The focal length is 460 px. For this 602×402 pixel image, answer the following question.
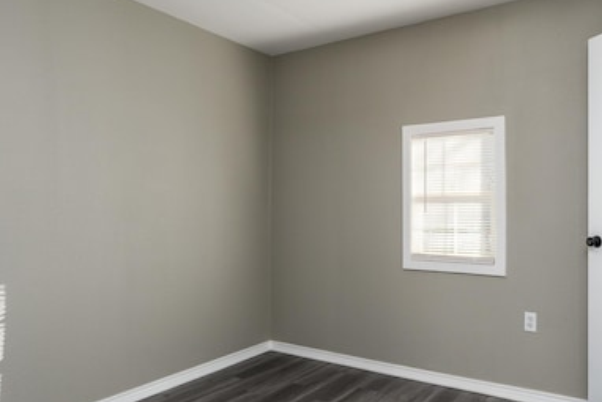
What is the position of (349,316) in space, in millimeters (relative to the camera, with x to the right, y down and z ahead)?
(404, 940, 3656)

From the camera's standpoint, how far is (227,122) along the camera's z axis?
389 cm

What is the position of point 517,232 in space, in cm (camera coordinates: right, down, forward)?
(143, 21, 283)

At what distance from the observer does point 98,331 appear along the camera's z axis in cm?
301

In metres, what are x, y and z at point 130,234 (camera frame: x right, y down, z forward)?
(-1.10, 0.23, 3.21)

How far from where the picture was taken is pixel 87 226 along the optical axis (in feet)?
9.82

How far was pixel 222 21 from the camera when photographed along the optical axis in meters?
3.56

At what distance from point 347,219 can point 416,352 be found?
117 centimetres

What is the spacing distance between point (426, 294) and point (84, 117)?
251 centimetres

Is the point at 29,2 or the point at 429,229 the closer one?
the point at 29,2

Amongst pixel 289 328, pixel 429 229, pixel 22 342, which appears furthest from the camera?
pixel 289 328

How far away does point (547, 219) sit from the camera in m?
2.72

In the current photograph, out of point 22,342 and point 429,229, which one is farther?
point 429,229

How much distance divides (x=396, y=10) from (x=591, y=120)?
1500mm

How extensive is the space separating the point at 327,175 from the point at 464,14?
1597 millimetres

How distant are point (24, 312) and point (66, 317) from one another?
23cm

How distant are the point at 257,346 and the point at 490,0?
325cm

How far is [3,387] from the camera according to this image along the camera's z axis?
2599 millimetres

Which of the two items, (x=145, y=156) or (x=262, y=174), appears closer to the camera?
(x=145, y=156)

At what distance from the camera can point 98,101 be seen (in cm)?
308

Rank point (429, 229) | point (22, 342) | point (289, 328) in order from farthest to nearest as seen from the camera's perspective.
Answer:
point (289, 328)
point (429, 229)
point (22, 342)

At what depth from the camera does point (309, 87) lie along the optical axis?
401 centimetres

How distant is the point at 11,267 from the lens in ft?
8.75
